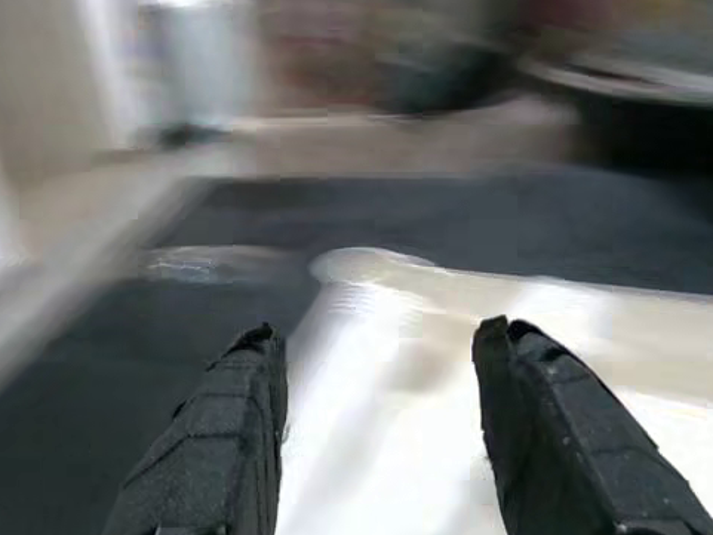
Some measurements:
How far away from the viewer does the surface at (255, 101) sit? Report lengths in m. 0.955 m.
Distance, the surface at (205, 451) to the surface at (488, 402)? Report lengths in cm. It comes to 4.7 cm.
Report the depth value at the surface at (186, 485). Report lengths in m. I'd say 0.063 m.
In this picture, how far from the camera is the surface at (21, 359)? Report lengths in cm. It's roughly 37.1 cm from the lens.
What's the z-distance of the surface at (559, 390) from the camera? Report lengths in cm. I'd say 7.6 cm.
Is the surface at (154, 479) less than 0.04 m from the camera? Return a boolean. false
